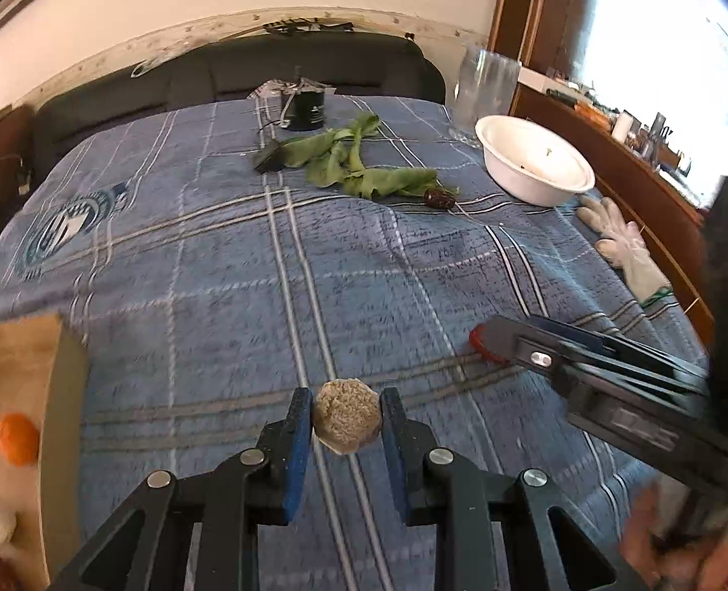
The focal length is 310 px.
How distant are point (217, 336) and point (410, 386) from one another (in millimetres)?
108

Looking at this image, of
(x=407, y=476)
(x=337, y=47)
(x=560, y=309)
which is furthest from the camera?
(x=337, y=47)

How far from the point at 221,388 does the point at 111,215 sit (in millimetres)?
226

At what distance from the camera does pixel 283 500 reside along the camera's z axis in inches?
2.26

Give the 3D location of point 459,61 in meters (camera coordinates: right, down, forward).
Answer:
(0.459, -1.098, 1.110)

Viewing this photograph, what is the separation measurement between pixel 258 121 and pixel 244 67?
0.818 metres

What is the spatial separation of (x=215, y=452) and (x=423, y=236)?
18.4 centimetres

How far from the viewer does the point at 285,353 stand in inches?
6.21

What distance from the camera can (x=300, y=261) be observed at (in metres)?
0.197

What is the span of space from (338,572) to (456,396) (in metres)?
0.106

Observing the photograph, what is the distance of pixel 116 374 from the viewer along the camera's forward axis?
0.434 ft

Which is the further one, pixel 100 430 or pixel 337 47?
pixel 337 47

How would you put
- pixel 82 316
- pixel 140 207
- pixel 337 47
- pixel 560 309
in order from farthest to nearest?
pixel 337 47, pixel 140 207, pixel 560 309, pixel 82 316

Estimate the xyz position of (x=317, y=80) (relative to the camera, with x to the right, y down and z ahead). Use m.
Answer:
(-0.158, -0.807, 0.957)

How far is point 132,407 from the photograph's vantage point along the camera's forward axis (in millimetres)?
124

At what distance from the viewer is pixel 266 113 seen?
1.284 ft

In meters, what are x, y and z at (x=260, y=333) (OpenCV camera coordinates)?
(-0.056, 0.020, 0.163)

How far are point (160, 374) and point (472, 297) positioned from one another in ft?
0.648

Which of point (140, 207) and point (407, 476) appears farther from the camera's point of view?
point (140, 207)

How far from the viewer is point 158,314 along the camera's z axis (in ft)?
0.524

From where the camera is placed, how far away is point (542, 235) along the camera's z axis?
0.248m

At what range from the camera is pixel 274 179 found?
0.262m
